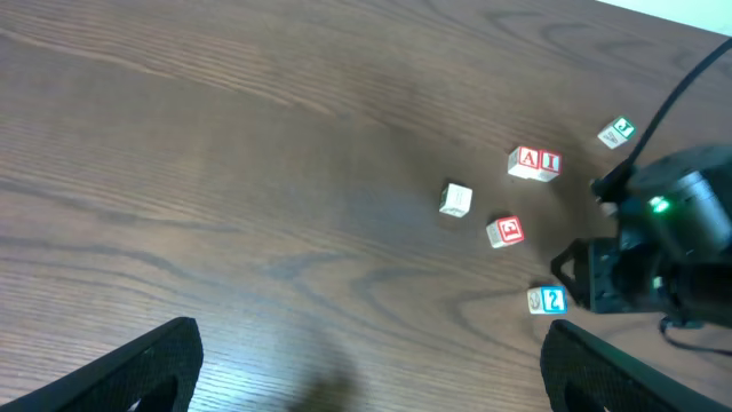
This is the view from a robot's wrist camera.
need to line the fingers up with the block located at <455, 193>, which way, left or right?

Right

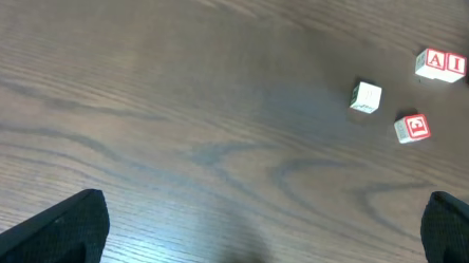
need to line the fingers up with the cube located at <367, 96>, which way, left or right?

Right

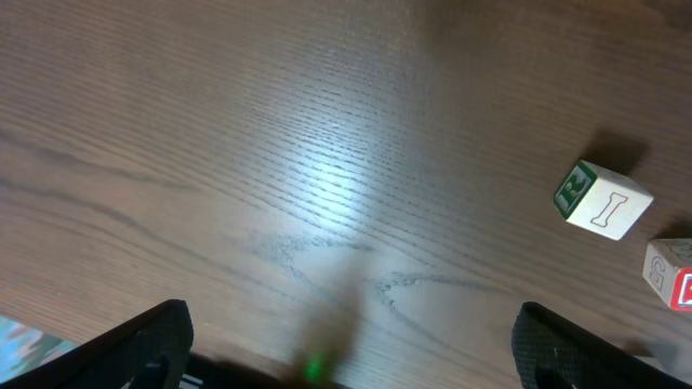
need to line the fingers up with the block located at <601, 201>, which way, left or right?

Right

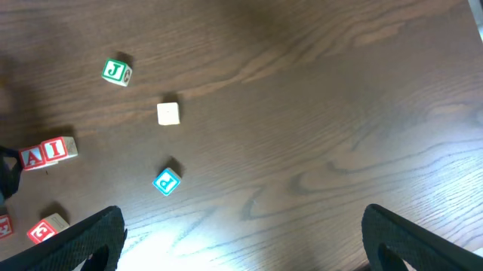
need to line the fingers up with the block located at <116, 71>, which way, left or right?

Left

